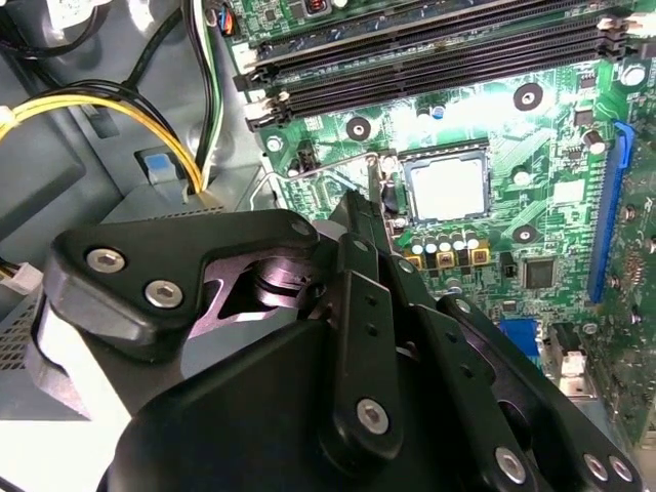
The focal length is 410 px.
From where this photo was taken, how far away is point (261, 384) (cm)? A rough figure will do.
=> 7 centimetres
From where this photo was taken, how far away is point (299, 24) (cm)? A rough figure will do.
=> 17 centimetres
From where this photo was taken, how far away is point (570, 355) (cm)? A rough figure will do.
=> 24 centimetres
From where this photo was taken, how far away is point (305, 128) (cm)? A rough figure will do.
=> 20 centimetres
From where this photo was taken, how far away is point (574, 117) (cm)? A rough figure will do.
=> 18 centimetres
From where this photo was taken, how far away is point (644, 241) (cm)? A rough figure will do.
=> 16 centimetres
